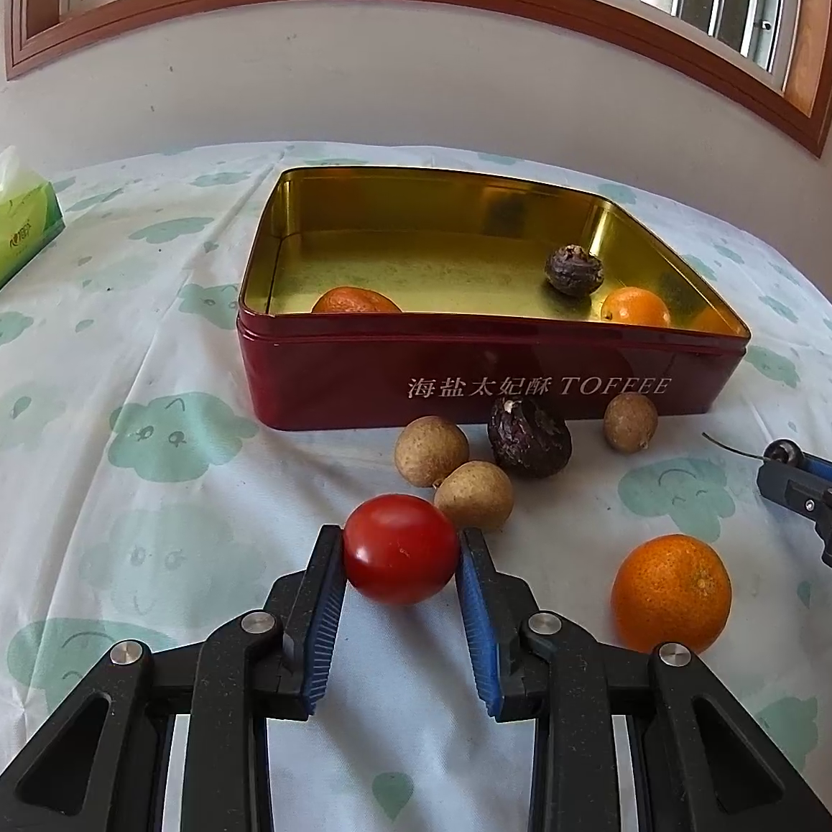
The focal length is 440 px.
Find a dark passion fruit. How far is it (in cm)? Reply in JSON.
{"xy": [530, 441], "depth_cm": 14.5}
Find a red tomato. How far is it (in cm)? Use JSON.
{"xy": [402, 548], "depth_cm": 10.5}
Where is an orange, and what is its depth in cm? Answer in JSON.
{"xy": [630, 305], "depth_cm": 20.6}
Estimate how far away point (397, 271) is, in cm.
25.2
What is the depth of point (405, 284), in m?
0.242
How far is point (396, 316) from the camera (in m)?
0.135
